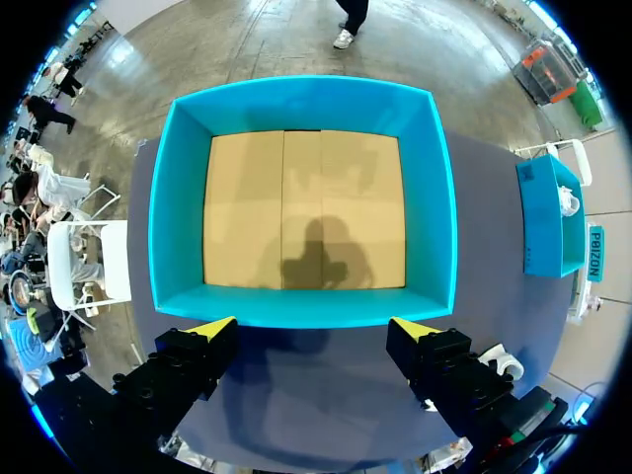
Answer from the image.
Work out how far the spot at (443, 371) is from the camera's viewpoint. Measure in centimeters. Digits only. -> 5.4
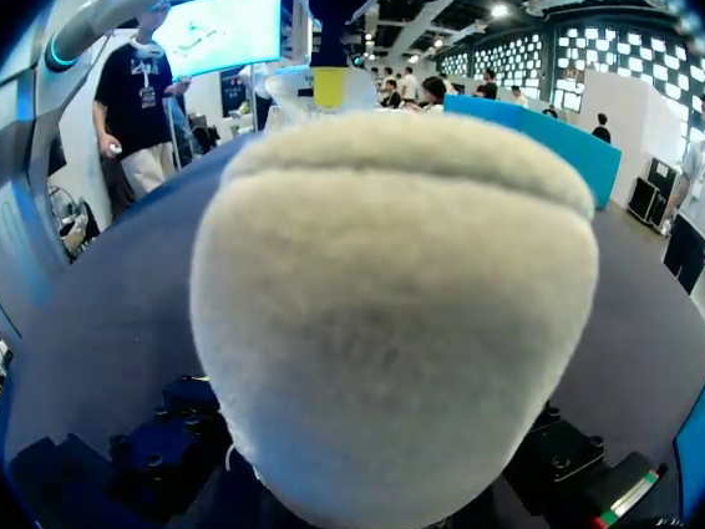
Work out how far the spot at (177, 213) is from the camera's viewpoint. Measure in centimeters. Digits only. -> 29.4
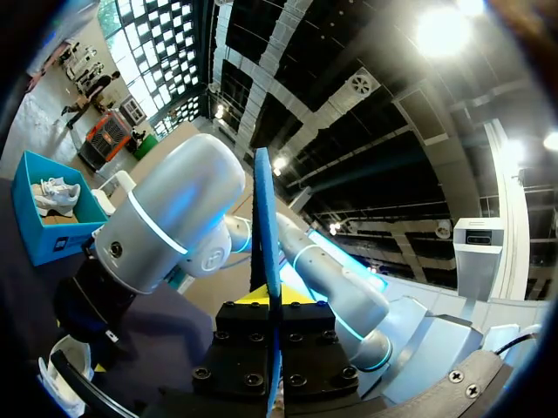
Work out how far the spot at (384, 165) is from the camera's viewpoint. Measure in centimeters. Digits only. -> 480.9
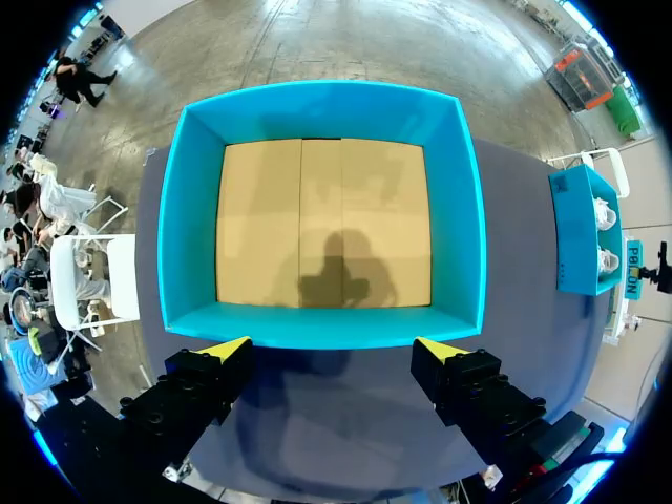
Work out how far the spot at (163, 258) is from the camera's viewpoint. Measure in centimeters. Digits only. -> 20.4
